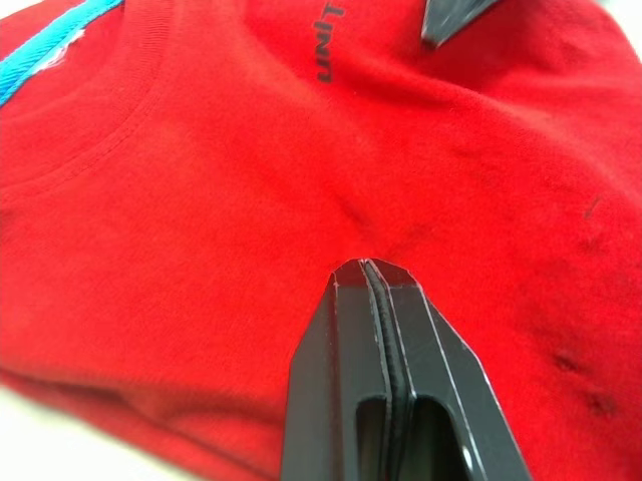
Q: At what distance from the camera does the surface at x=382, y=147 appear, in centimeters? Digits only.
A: 11.4
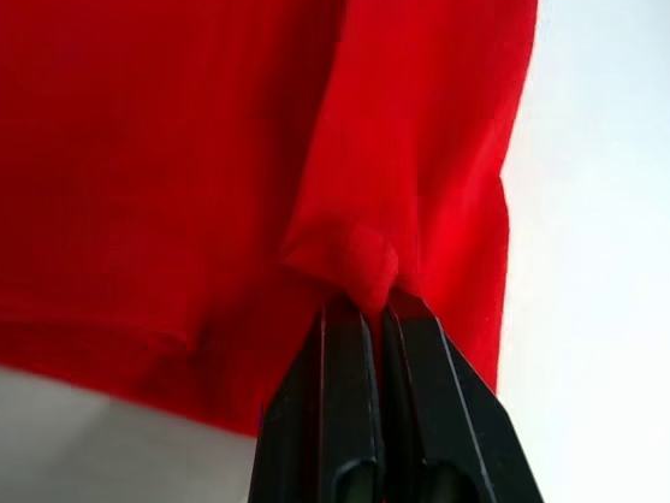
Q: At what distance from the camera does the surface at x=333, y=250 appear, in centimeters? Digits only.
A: 9.3
